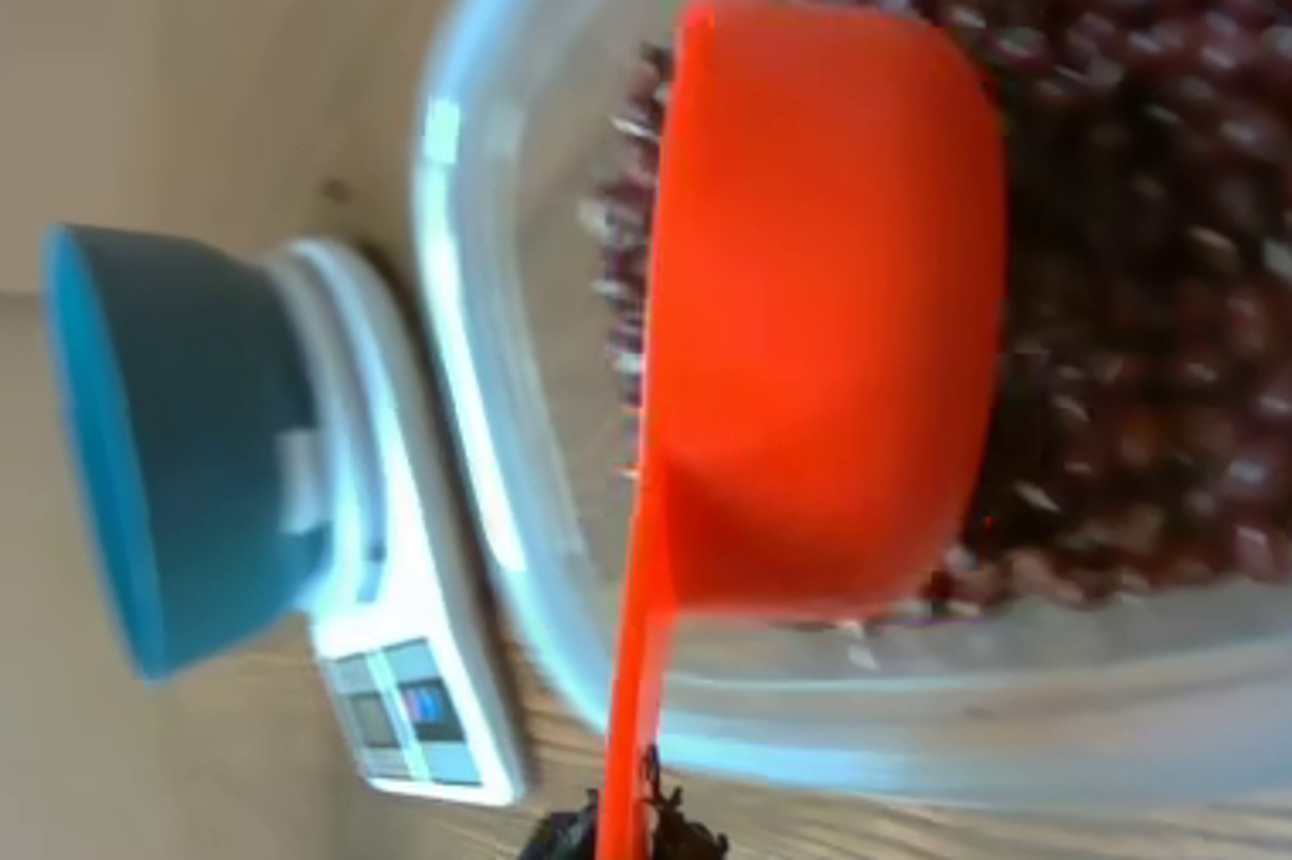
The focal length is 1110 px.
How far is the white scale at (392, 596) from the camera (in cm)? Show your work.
Physical size ≈ 21.4 cm
Edges: (306, 238), (433, 798)
Size in pixels = √((433 - 306)² + (798 - 238)²) = 574 px
Distance = focal length × physical size / size in pixels = 1110 × 21.4 / 574 = 41.4 cm
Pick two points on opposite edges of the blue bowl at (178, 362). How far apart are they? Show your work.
Physical size ≈ 13.9 cm
Edges: (151, 235), (241, 639)
Size in pixels = √((241 - 151)² + (639 - 235)²) = 414 px
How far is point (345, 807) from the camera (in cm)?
59.4
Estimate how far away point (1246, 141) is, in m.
0.11
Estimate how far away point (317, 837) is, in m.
0.66
